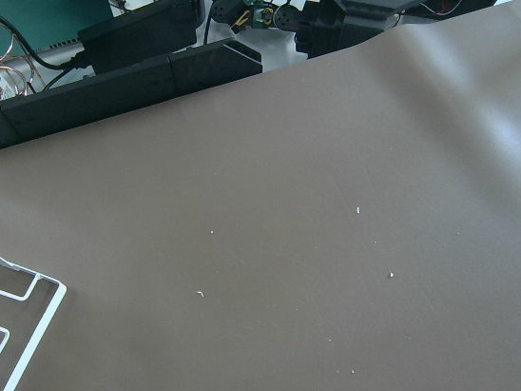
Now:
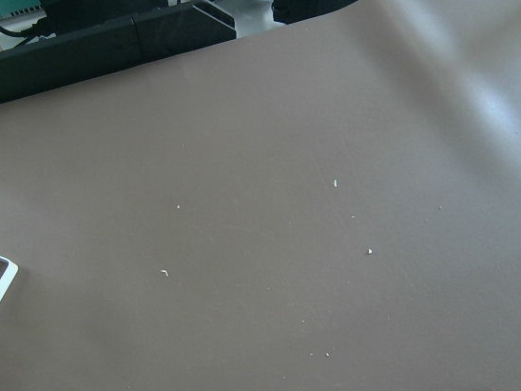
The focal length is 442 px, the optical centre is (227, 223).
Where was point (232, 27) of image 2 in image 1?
[259, 61]
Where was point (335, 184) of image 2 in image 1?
[357, 210]
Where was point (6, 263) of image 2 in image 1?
[56, 284]
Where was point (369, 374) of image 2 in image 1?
[392, 390]
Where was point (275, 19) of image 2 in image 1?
[297, 49]
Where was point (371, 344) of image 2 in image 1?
[393, 362]
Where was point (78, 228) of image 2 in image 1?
[120, 252]
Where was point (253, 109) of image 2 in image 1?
[280, 140]
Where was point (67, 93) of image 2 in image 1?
[107, 125]
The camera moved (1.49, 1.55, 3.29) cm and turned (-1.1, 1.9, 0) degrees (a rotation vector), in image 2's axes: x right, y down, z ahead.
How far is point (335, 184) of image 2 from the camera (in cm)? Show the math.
Same point in image 1: (357, 210)
Lens distortion: small
Corrected for the turn = (357, 210) rotated by (1.1, -1.9, 0) degrees = (341, 202)
Shift in y = 202 − 184 = 18 px
Pixels from centre = 202 − 223 = -21 px
Depth = (focal length × move down − pixels from centre × move ahead) / shift = (442 × 1.55 − (-21) × 3.29) / 18 = (685.1 − (-69.09)) / 18 = 754.19 / 18 = 41.9 cm
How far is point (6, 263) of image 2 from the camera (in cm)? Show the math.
Same point in image 1: (56, 284)
Lens distortion: small
Corrected for the turn = (56, 284) rotated by (1.1, -1.9, 0) degrees = (39, 276)
Shift in x = 39 − 6 = 33 px
Pixels from centre = 39 − 227 = -188 px
Depth = (focal length × move right − pixels from centre × move ahead) / shift = (442 × 1.49 − (-188) × 3.29) / 33 = (658.58 − (-618.52)) / 33 = 1277.1 / 33 = 38.7 cm
